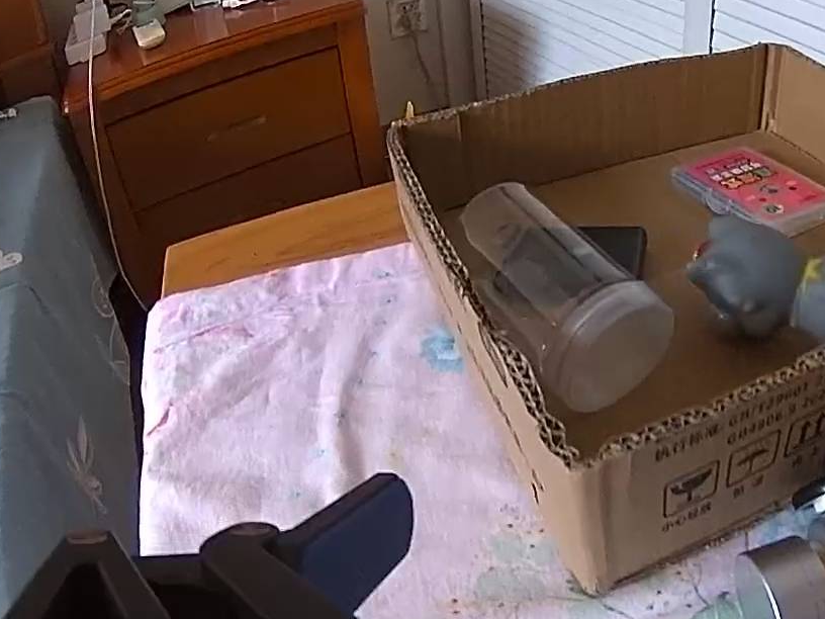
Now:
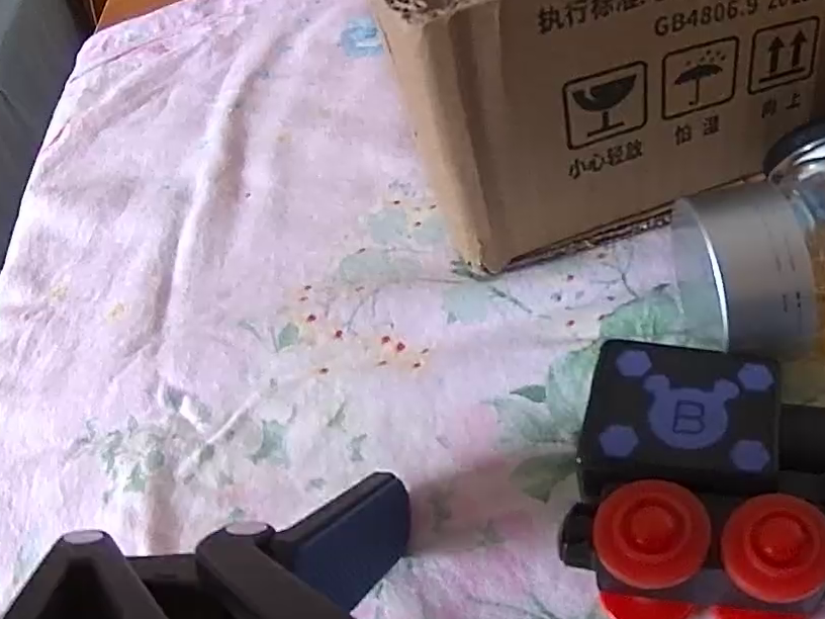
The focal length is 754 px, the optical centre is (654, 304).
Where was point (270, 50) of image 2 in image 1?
[358, 354]
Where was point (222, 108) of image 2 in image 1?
[329, 416]
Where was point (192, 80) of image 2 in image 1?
[289, 377]
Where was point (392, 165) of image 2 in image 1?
[500, 490]
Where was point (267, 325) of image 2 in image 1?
out of view
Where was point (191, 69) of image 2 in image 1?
[284, 364]
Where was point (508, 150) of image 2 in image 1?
[625, 527]
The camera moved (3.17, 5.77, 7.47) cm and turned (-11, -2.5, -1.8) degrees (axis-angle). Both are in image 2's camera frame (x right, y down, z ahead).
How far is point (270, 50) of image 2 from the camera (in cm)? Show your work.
Same point in image 1: (358, 354)
Lens distortion: too large to triangulate
Estimated depth ≈ 26.5 cm
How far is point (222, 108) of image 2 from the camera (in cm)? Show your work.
Same point in image 1: (329, 416)
Lens distortion: too large to triangulate
Estimated depth ≈ 24.1 cm
